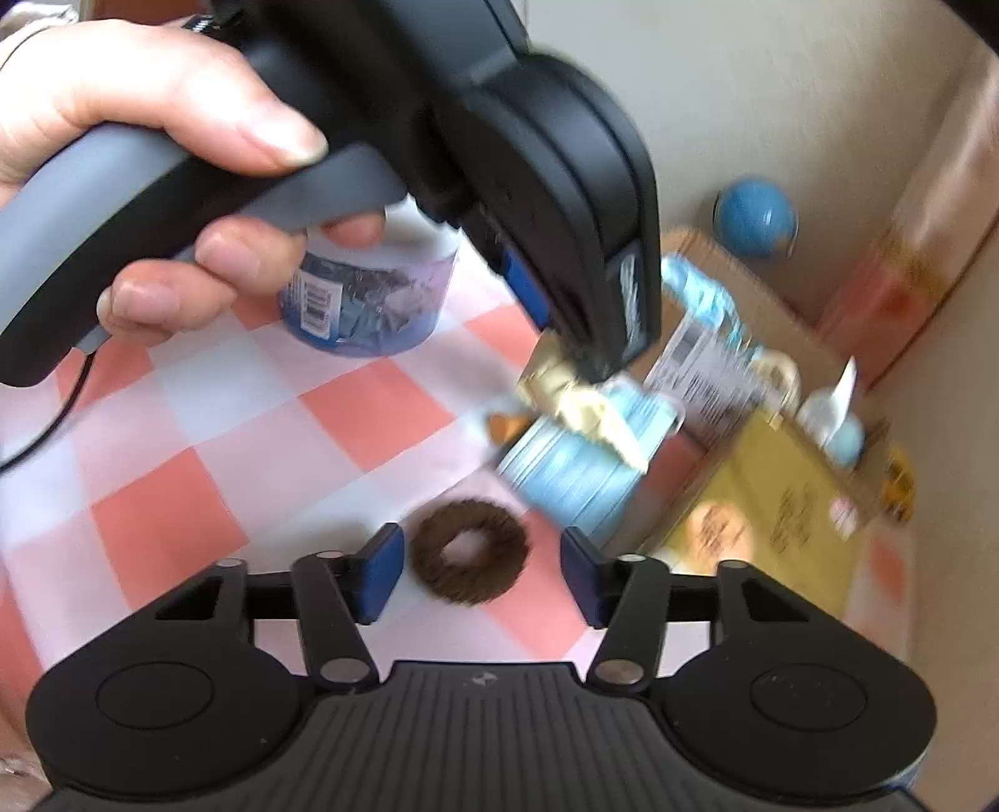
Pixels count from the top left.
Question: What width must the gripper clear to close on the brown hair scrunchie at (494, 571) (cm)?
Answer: 5

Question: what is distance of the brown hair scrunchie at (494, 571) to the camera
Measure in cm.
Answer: 18

